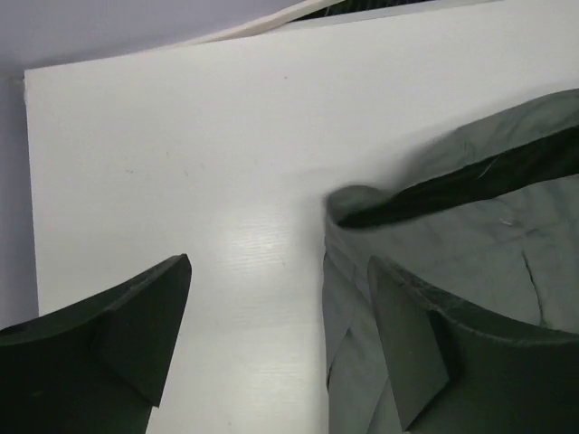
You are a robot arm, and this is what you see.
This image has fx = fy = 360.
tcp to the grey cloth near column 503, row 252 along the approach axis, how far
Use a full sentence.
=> The forward offset of the grey cloth near column 503, row 252 from the gripper's fingertips along the gripper's axis is 11.3 cm.
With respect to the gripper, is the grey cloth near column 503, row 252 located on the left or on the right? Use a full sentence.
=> With the gripper as reference, the grey cloth near column 503, row 252 sits to the right.
